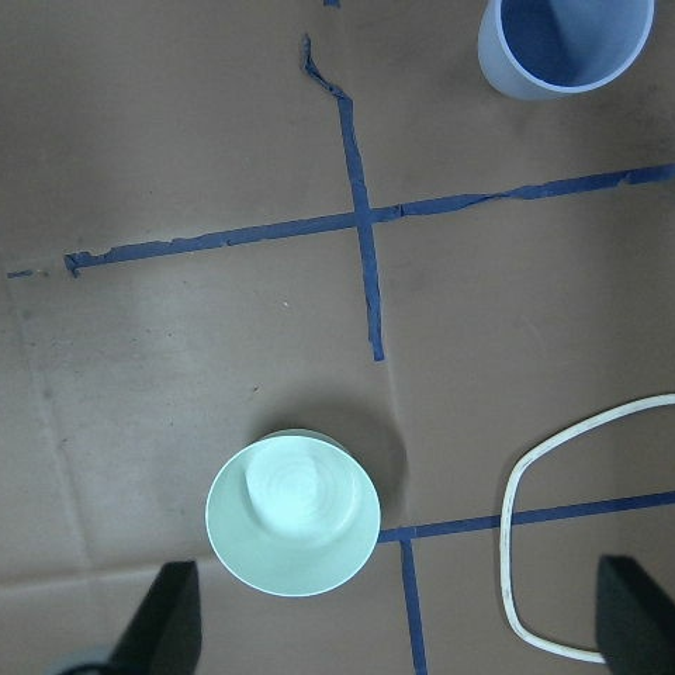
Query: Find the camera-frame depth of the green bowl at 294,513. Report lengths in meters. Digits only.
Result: 0.486
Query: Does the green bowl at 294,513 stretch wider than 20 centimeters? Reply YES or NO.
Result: NO
